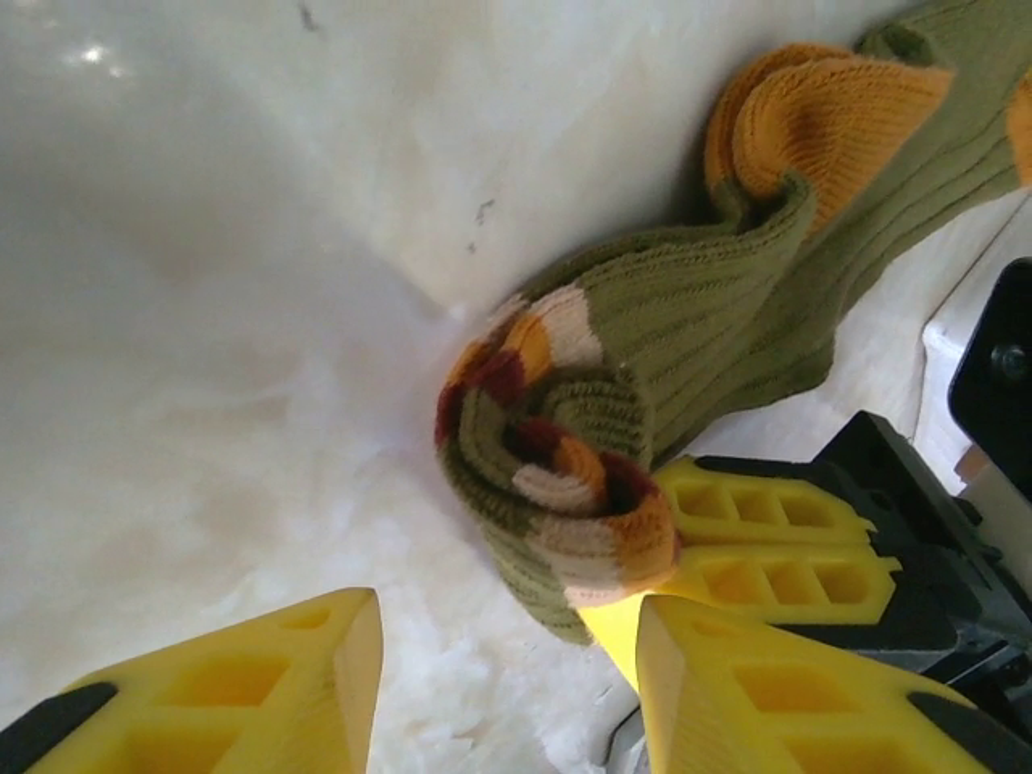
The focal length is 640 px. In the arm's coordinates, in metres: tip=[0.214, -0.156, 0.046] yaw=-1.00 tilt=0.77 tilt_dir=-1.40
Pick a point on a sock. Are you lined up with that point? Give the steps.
Sock: pixel (661, 331)
Where the gripper would land if lowered vertically: (382, 487)
Gap right in the picture ≈ 0.057 m
Gap up in the picture ≈ 0.015 m
Picture right, in the arm's axes = (cos(yaw), sin(yaw)) = (cos(-1.00), sin(-1.00)) = (0.540, -0.841)
Picture up, in the arm's axes = (-sin(yaw), cos(yaw)) = (0.841, 0.540)
Move = gap right * picture right + gap up * picture up = 0.057 * (0.540, -0.841) + 0.015 * (0.841, 0.540) = (0.043, -0.040) m
New position = tip + move = (0.214, -0.156) + (0.043, -0.040) = (0.257, -0.196) m
Length of the move = sqrt(0.043^2 + (-0.040)^2) = 0.059 m
Lined up (within 0.02 m)? 0.059 >= 0.02, so no
